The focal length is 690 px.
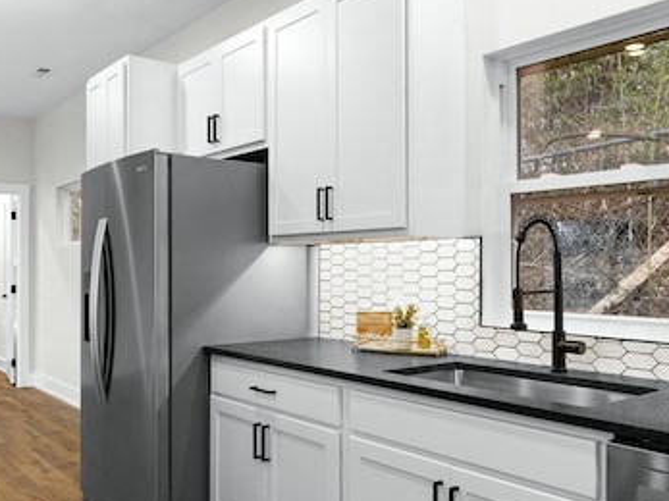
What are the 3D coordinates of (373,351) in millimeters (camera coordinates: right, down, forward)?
(153, 410, 2733)

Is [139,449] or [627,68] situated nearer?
[627,68]

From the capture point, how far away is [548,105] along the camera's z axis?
2.58 m

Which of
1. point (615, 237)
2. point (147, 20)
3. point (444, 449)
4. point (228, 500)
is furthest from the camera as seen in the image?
point (147, 20)

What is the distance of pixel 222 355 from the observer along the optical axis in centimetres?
288

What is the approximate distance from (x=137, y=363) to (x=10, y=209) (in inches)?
204

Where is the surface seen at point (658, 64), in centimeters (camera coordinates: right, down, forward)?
(103, -59, 228)

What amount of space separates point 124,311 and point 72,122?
12.6ft

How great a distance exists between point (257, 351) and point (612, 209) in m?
1.42

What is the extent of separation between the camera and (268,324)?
10.4ft

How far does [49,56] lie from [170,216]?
3.02m

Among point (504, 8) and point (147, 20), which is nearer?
point (504, 8)

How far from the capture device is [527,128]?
264 cm

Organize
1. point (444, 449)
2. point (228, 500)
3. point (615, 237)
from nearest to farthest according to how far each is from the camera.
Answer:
point (444, 449), point (615, 237), point (228, 500)

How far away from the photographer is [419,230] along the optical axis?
248cm

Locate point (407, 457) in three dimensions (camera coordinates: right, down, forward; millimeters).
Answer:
(218, 620, 2007)

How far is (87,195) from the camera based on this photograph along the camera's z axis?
3.42 m

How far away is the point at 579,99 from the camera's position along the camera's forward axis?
249 cm

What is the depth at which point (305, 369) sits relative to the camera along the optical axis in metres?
2.39

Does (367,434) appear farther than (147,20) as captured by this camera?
No

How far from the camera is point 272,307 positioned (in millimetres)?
3182

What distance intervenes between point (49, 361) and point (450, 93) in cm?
546

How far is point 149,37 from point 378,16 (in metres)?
2.74
